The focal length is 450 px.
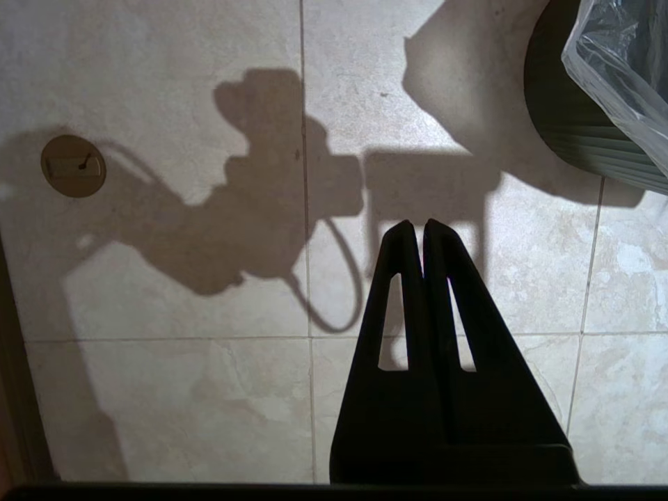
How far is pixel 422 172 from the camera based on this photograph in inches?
17.70

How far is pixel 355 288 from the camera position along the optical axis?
48.3 cm

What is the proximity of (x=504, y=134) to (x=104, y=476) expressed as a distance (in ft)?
1.96

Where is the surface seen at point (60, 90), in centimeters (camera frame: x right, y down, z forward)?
(-25.2, -14.9, 44.4)

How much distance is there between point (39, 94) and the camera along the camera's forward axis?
0.45 metres

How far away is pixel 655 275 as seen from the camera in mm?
462

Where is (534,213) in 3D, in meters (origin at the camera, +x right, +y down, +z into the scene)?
(0.208, -0.039, 0.453)

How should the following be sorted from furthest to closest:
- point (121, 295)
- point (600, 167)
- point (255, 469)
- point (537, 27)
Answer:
point (255, 469) > point (121, 295) > point (537, 27) > point (600, 167)

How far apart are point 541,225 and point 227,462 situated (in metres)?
0.45

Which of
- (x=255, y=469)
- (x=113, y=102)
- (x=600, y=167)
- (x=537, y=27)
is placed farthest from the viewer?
(x=255, y=469)

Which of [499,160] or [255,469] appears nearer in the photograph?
[499,160]

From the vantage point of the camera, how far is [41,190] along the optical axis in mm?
469

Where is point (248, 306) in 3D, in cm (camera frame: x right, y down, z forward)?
(-9.1, 5.9, 49.2)

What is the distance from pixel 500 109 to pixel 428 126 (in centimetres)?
7.3

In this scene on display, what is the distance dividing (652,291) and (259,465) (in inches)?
19.45

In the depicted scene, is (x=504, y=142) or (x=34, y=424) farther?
(x=34, y=424)

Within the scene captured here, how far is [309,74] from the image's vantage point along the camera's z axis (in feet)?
1.42

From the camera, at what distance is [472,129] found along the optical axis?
0.44 m

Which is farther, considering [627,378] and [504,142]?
[627,378]

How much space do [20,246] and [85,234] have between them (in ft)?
0.22

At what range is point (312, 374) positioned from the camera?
1.669 feet

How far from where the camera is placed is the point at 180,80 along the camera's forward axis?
0.44 meters

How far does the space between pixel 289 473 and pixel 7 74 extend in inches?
19.80
